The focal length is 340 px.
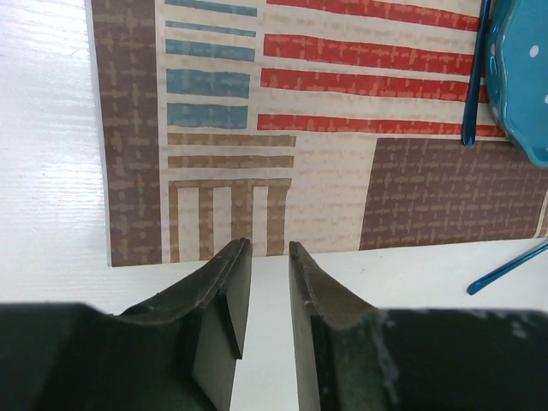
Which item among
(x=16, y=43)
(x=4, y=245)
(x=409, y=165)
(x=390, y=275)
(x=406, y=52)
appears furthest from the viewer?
(x=390, y=275)

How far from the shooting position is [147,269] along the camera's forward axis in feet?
0.710

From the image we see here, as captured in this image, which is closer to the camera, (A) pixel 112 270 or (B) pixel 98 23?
(B) pixel 98 23

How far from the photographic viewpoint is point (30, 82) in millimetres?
163

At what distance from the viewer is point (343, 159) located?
0.227 meters

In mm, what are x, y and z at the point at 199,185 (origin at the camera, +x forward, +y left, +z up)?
(205, 48, 14)

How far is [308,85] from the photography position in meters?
0.202

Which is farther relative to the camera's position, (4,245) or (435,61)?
(435,61)

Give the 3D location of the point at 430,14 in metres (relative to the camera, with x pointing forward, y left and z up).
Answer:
(0.206, -0.095, 0.121)

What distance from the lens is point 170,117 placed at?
18.7cm

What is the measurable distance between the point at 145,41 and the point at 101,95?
36 mm

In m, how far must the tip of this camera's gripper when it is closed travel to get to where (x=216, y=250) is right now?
0.079

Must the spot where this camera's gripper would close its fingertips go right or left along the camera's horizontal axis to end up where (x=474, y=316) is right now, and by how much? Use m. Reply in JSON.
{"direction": "right", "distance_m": 0.024}

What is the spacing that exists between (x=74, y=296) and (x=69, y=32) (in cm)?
15.1

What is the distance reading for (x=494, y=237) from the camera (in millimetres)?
293

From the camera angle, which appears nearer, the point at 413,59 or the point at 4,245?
the point at 4,245

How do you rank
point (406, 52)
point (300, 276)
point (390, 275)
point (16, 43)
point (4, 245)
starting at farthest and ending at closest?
point (390, 275)
point (406, 52)
point (4, 245)
point (16, 43)
point (300, 276)

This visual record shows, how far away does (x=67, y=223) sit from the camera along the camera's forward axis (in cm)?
19.2

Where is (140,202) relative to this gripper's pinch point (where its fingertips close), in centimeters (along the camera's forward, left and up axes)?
(4.9, 7.7, 2.0)

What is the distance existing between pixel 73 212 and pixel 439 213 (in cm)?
26.0

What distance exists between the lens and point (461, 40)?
21.9 cm

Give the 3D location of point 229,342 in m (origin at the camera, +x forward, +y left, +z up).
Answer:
(0.111, 0.016, -0.044)

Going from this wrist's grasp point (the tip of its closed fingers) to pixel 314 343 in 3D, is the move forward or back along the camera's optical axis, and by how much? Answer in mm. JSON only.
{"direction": "back", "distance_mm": 100}

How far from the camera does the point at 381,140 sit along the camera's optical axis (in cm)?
23.0

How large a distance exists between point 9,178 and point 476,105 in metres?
0.299

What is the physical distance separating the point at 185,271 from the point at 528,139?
26.9 centimetres

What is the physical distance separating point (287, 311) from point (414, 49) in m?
0.206
